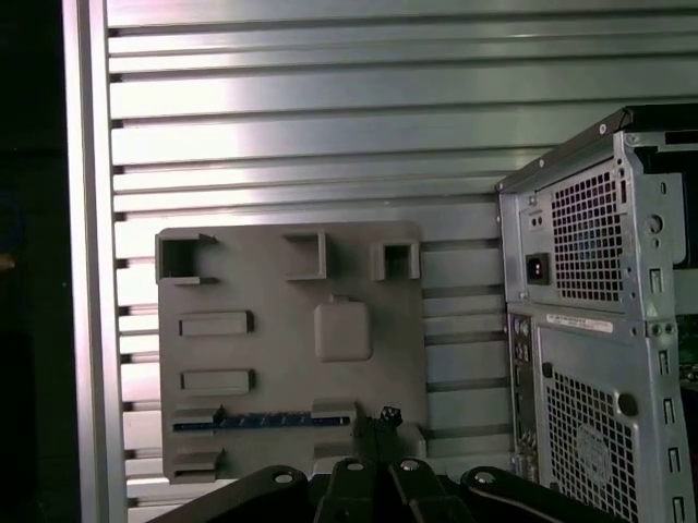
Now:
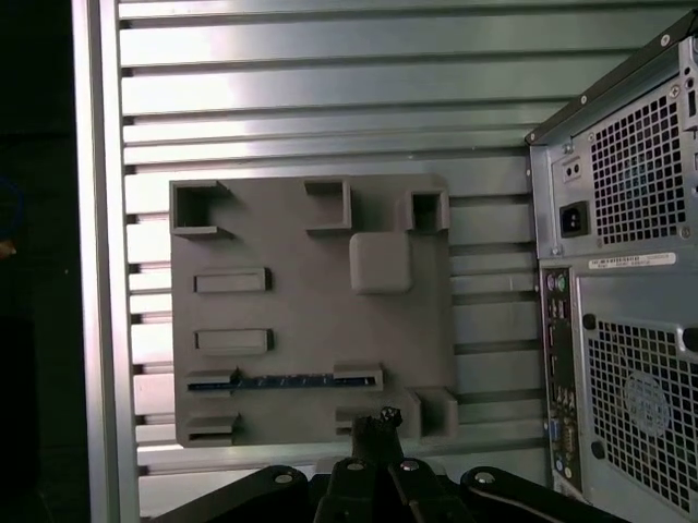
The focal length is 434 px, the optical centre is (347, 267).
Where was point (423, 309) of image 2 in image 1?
[397, 350]
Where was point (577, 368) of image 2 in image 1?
[538, 412]
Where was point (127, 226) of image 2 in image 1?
[117, 270]
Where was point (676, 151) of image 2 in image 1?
[617, 225]
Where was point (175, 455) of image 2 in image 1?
[162, 488]
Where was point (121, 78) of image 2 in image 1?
[111, 130]
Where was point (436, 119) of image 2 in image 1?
[411, 167]
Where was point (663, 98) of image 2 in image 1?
[607, 174]
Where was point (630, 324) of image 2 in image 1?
[579, 380]
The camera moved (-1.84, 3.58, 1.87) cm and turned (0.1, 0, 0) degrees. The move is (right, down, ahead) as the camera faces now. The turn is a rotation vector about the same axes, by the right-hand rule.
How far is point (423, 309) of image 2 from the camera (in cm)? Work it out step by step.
In image 1: (397, 350)
Lens distortion: small
Corrected for the turn = (397, 350) rotated by (-0.1, 0, 0) degrees = (397, 351)
Parallax in y = 351 - 309 = 42 px
Pixels from centre = 351 - 267 = 84 px
Depth = (focal length × move down - pixels from centre × move ahead) / parallax = (434 × 3.58 - 84 × 1.87) / 42 = (1553.72 - 157.08) / 42 = 1396.64 / 42 = 33.3 cm
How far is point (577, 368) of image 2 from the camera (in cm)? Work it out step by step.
In image 1: (538, 412)
Lens distortion: small
Corrected for the turn = (538, 412) rotated by (-0.1, 0, 0) degrees = (538, 413)
Parallax in y = 413 - 368 = 45 px
Pixels from centre = 413 - 267 = 146 px
Depth = (focal length × move down - pixels from centre × move ahead) / parallax = (434 × 3.58 - 146 × 1.87) / 45 = (1553.72 - 273.02) / 45 = 1280.7 / 45 = 28.5 cm
